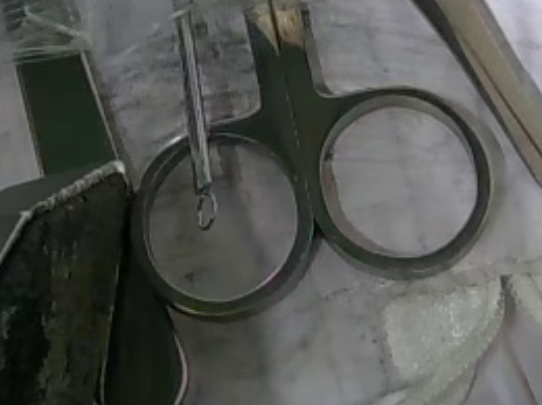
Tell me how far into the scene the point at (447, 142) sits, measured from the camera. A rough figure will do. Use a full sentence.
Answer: From the viewpoint of this photo, the point at (447, 142) is 11 centimetres away.
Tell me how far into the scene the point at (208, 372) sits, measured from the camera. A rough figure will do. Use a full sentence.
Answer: From the viewpoint of this photo, the point at (208, 372) is 10 centimetres away.
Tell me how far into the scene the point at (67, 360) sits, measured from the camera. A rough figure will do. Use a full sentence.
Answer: From the viewpoint of this photo, the point at (67, 360) is 9 centimetres away.
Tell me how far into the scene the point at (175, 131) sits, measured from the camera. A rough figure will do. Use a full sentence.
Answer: From the viewpoint of this photo, the point at (175, 131) is 11 centimetres away.
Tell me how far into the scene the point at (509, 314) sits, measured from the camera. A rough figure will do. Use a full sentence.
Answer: From the viewpoint of this photo, the point at (509, 314) is 9 centimetres away.
